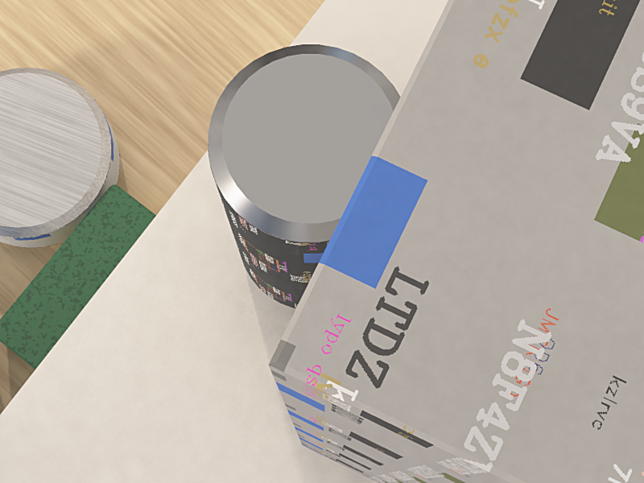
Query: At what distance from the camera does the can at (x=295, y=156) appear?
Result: 32.3 cm.
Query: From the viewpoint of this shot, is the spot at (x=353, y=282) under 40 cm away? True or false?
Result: True.
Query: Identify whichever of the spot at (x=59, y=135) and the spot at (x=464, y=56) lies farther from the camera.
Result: The spot at (x=59, y=135).
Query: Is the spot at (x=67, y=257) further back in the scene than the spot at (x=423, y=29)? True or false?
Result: True.
